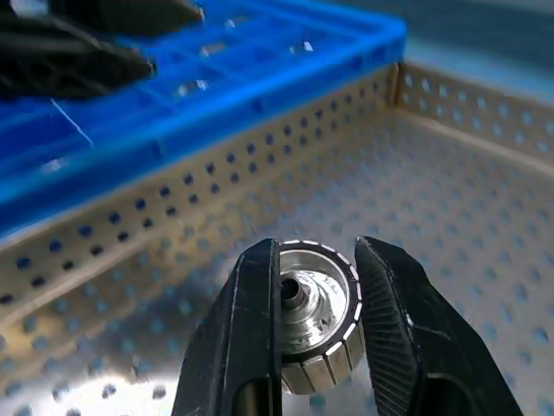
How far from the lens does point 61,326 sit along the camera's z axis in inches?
7.00

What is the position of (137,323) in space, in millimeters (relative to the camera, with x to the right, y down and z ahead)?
(-64, 53, 181)

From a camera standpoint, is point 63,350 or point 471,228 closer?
point 63,350

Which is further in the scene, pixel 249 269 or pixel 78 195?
pixel 78 195

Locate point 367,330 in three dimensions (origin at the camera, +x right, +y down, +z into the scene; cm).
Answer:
(1.9, 2.6, 8.6)

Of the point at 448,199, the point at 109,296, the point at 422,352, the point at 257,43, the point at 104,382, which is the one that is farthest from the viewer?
the point at 257,43

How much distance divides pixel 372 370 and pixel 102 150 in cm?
16.5

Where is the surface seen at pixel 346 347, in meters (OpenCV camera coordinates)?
(0.015, 0.031, 0.089)

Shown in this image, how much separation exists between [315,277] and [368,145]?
7.38 inches

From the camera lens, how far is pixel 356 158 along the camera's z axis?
0.852 feet

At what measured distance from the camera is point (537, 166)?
0.239 meters

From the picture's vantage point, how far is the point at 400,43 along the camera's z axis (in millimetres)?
310

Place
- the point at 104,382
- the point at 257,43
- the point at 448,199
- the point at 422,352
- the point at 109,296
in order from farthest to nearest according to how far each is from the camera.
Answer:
the point at 257,43, the point at 448,199, the point at 109,296, the point at 104,382, the point at 422,352

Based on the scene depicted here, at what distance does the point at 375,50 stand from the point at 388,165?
0.100m

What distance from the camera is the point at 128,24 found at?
19.4 centimetres

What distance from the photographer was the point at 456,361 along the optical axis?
60 millimetres

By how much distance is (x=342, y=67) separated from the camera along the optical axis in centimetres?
27.9

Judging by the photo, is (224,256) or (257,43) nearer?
(224,256)

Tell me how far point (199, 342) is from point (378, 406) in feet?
0.123

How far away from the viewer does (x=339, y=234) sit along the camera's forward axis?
0.700ft

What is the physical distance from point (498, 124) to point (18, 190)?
280 mm

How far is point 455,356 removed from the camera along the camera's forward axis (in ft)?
0.201

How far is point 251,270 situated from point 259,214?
0.149m
